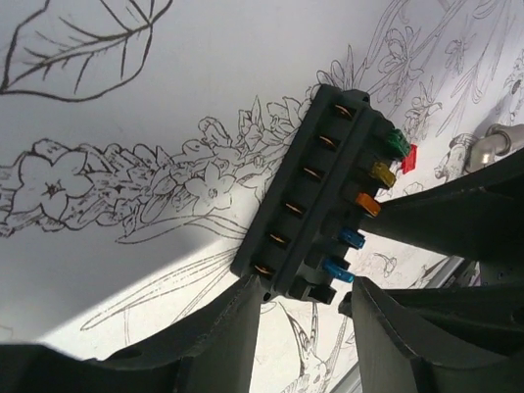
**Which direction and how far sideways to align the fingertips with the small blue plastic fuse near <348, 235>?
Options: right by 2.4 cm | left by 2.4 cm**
right by 2.4 cm

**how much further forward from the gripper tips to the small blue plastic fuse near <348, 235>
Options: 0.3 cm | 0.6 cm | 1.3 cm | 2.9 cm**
2.9 cm

